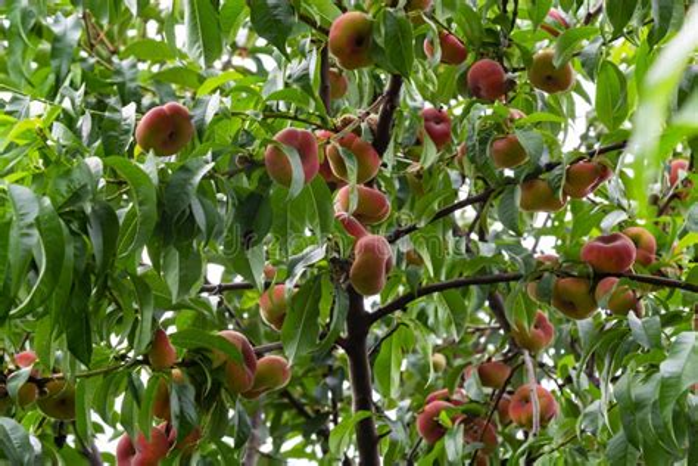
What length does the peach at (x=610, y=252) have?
about 0.07 m
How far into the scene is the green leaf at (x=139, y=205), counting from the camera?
about 1.57 m
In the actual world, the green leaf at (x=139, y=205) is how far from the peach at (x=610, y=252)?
about 0.69 m
